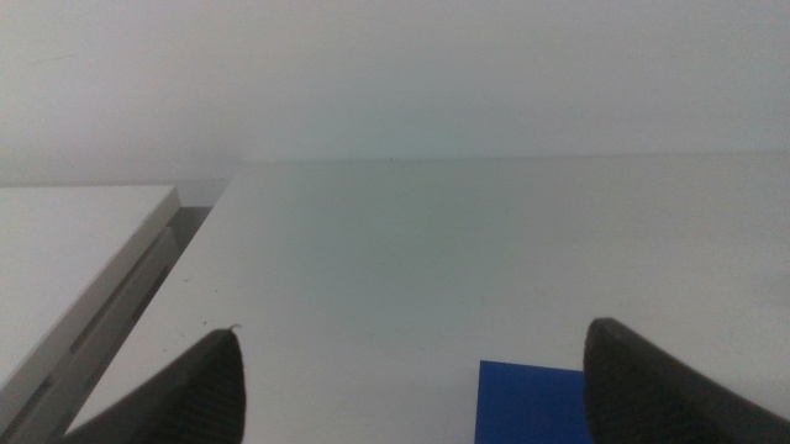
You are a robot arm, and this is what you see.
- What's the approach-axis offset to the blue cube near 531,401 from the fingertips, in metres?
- Approx. 0.117 m.
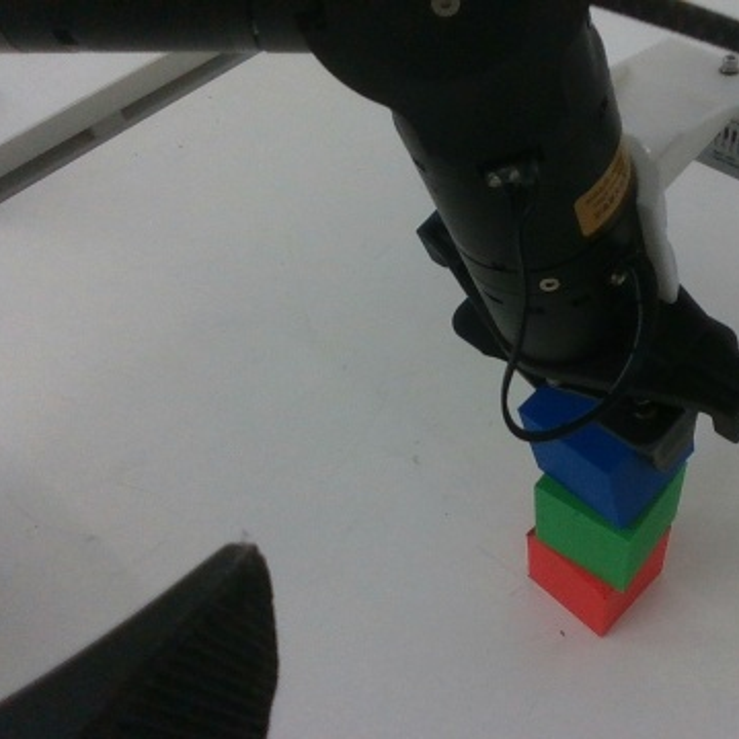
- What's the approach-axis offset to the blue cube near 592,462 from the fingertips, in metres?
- Approx. 0.221 m.
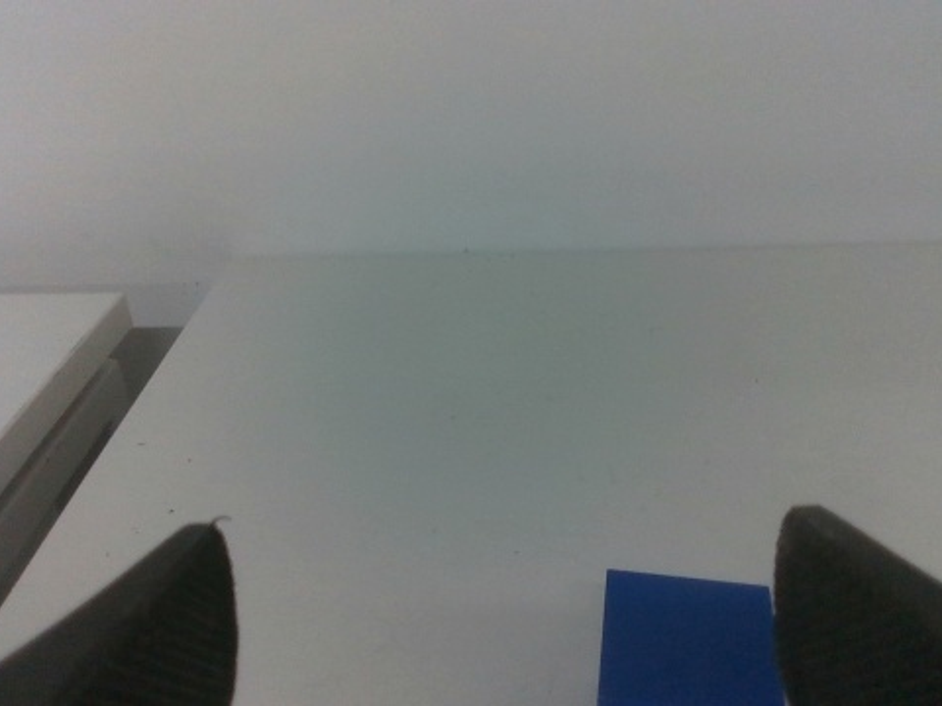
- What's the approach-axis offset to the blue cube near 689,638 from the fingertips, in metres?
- Approx. 0.118 m.
